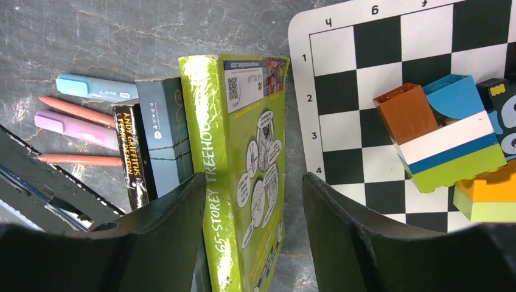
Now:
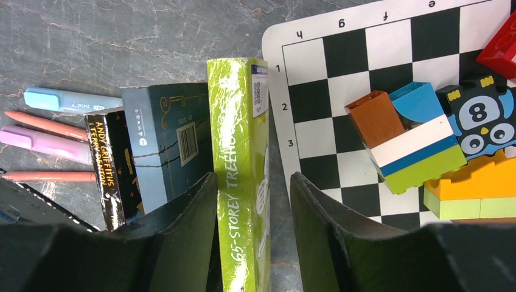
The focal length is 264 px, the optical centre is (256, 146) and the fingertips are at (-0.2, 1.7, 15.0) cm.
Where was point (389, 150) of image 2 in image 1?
[420, 147]
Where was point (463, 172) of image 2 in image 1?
[502, 173]
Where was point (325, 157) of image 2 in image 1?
[350, 151]
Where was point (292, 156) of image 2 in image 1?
[316, 149]
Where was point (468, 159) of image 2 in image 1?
[508, 160]
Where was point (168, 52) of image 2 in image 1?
[193, 40]
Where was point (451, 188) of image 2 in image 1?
[486, 190]
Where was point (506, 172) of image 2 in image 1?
out of view
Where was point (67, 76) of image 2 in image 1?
[95, 63]
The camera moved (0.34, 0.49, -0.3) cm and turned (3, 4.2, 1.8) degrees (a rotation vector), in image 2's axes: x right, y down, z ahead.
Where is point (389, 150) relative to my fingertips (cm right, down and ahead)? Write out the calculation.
In image 1: (420, 147)
Lens distortion: small
With the camera's turn undone = (420, 147) rotated by (-3, -4.2, -1.8) degrees = (395, 156)
Disparity in x = 395 − 389 = 6 px, too small to triangulate
Estimated depth ≈ 22.4 cm
Right of the camera = (x − centre x) × depth ÷ focal length = (389 − 256) × 22.4 ÷ 264 = 11.3 cm
Down from the camera = (y − centre y) × depth ÷ focal length = (150 − 146) × 22.4 ÷ 264 = 0.3 cm
From the fingertips = (right, down, depth) − fingertips = (11.3, 0.3, 22.4) − (-0.2, 1.7, 15.0) = (11.5, -1.4, 7.4) cm
Between the fingers? no
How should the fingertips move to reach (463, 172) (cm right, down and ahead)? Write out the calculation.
In image 1: (502, 173)
Lens distortion: small
With the camera's turn undone = (502, 173) rotated by (-3, -4.2, -1.8) degrees = (470, 178)
Disparity in x = 470 − 463 = 7 px, too small to triangulate
Estimated depth ≈ 22.6 cm
Right of the camera ≈ 18.0 cm
Down from the camera ≈ 2.2 cm
From the fingertips = (right, down, depth) − fingertips = (18.0, 2.2, 22.6) − (-0.2, 1.7, 15.0) = (18.2, 0.5, 7.6) cm
Between the fingers? no
